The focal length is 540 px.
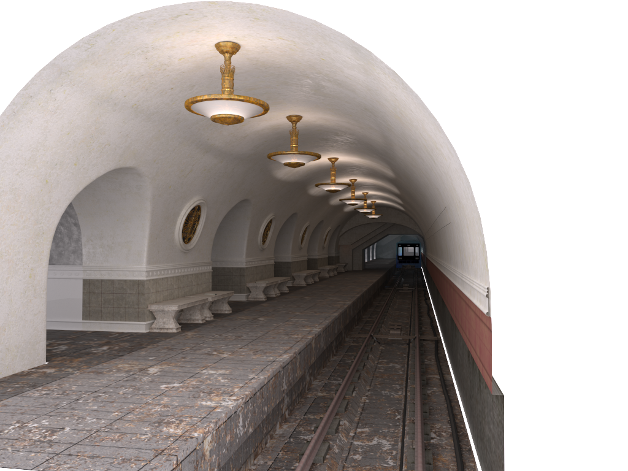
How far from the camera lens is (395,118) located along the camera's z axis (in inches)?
281

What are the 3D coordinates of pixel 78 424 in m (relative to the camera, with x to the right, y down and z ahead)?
(-2.12, 1.69, 4.88)

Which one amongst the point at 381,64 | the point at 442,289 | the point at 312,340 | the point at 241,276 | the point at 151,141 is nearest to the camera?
the point at 381,64

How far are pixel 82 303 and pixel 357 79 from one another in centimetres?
698

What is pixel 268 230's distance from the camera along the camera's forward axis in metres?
17.9

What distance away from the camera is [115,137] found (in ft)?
25.2

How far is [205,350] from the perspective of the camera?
27.3 ft

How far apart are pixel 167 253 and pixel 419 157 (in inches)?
220

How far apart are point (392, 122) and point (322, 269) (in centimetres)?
2050

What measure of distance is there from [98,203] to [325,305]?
6788 mm

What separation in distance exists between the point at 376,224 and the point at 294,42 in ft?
95.0

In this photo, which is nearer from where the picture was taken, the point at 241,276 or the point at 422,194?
the point at 422,194

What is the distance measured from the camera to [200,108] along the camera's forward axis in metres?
6.32

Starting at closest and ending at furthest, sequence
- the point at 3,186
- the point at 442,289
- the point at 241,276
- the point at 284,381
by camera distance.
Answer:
the point at 3,186
the point at 284,381
the point at 442,289
the point at 241,276

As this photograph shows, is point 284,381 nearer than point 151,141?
Yes

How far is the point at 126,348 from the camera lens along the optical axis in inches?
334

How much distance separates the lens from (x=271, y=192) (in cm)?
1588

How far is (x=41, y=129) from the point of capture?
6389 millimetres

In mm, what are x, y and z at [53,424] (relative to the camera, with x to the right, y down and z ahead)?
(-2330, 1693, 4868)

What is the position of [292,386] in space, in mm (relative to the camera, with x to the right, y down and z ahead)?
(-339, 2425, 8725)

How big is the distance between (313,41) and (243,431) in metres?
4.22

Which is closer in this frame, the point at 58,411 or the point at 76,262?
the point at 58,411

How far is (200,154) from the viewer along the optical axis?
33.5 feet
